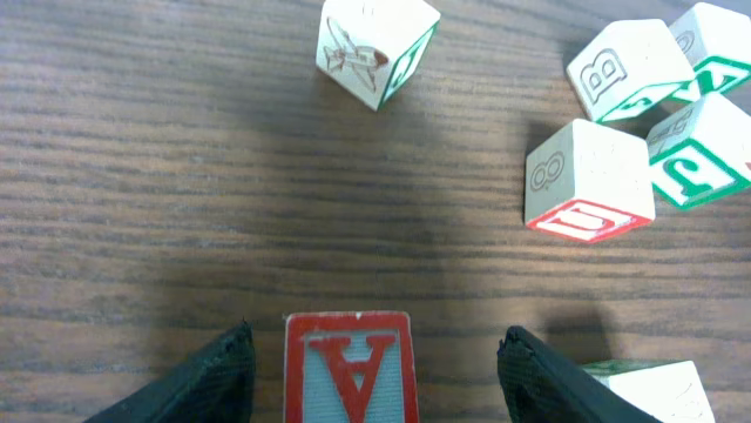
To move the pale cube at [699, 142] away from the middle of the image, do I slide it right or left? right
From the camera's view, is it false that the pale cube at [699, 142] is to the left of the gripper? yes
